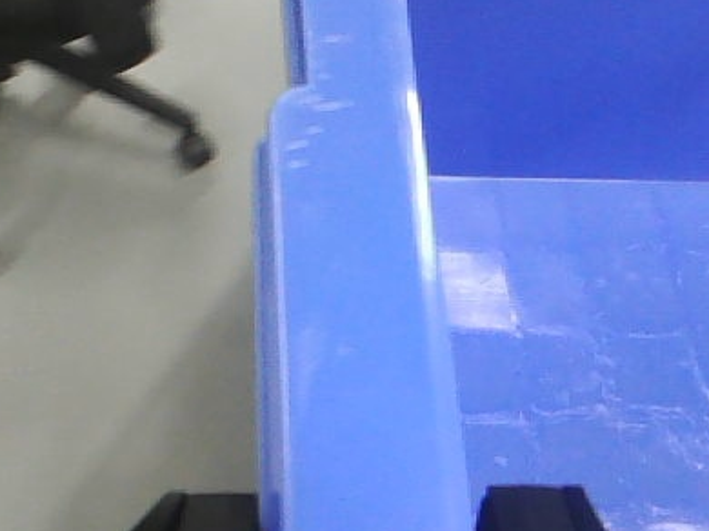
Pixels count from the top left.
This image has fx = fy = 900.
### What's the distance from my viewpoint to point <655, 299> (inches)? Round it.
Roughly 12 in from the viewpoint.

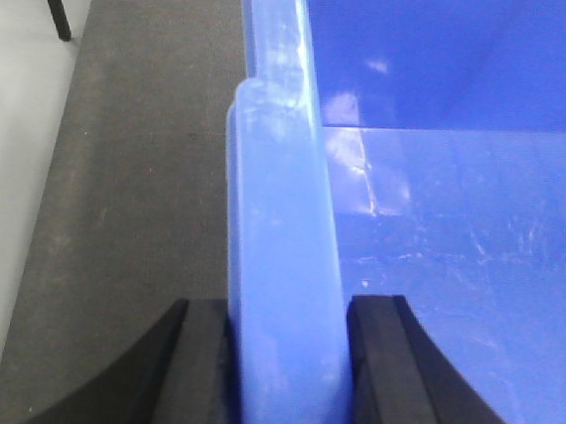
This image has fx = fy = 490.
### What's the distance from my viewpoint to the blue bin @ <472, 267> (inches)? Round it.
Roughly 11 in from the viewpoint.

